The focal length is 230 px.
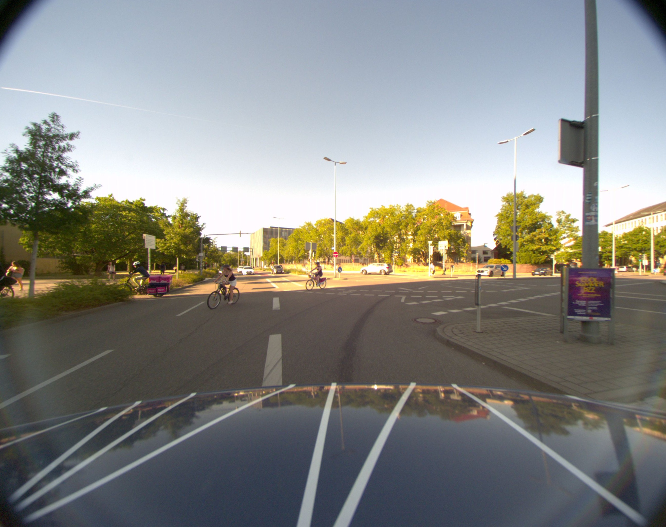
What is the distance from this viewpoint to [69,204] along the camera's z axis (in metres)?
7.05

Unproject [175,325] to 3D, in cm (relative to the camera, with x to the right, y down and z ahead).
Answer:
(-450, 169, 663)

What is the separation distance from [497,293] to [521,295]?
963 millimetres

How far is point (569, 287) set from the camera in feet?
12.7

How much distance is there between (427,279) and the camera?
21.6 metres

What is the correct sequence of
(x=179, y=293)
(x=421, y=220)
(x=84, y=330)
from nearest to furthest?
1. (x=84, y=330)
2. (x=179, y=293)
3. (x=421, y=220)

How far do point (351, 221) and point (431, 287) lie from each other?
58.5m

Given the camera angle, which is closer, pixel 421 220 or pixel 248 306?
pixel 248 306

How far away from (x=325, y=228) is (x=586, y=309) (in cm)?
7724

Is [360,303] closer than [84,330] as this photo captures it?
No

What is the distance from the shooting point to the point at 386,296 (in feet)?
38.2

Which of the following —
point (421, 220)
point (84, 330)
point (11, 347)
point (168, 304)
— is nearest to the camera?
point (11, 347)

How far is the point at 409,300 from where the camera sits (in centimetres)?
1033

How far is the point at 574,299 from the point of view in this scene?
12.6 ft

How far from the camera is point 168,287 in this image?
1214 centimetres

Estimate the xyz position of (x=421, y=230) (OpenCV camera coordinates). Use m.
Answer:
(21.61, -8.81, 57.75)

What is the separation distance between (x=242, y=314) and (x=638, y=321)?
1142cm

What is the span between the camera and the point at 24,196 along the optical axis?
6.66 metres

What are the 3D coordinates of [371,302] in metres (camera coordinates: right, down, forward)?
(1.57, 1.53, 9.81)

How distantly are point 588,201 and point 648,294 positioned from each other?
13038mm

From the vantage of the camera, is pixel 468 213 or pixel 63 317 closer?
pixel 63 317

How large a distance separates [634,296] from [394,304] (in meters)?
10.7

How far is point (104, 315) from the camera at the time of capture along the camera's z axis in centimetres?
820
